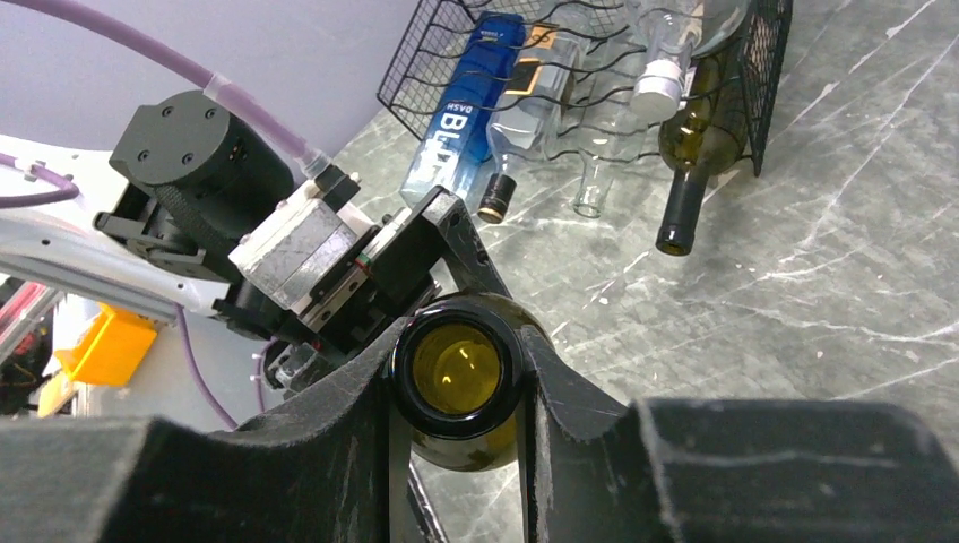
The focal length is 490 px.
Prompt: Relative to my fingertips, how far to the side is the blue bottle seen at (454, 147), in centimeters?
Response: 3.5 cm to the left.

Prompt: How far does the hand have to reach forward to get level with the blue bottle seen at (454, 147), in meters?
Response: 0.385 m from the fingertips.

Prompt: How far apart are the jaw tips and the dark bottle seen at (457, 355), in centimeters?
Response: Around 3.2 cm, I'd say.

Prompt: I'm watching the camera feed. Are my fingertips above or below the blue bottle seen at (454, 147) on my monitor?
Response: In the image, the fingertips are below the blue bottle seen at (454, 147).

